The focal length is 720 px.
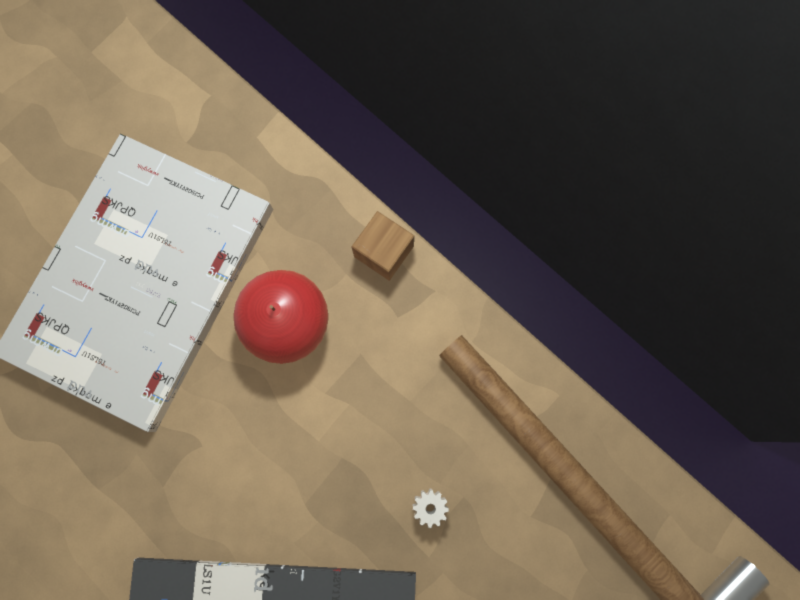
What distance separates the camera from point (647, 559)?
1.745 ft

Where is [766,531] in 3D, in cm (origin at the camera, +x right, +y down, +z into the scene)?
(74.1, 46.8, 145.3)

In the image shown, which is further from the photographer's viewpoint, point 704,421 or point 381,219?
point 704,421

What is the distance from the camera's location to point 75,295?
577 millimetres

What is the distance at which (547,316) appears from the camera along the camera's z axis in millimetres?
1537

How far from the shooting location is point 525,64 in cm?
98.1

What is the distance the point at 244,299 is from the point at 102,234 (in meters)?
0.146

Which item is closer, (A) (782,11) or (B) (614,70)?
(A) (782,11)

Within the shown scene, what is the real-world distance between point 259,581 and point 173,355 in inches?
7.31

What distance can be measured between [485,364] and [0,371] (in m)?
0.393

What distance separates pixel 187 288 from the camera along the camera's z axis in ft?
1.895

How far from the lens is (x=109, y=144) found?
2.038 feet

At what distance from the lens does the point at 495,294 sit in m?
1.546

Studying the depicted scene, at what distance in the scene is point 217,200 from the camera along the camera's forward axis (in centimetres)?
59.1

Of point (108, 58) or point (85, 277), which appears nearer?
point (85, 277)

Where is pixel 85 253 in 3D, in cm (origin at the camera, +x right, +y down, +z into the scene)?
(-25.5, -3.8, 58.3)

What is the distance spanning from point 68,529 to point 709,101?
73.6 cm
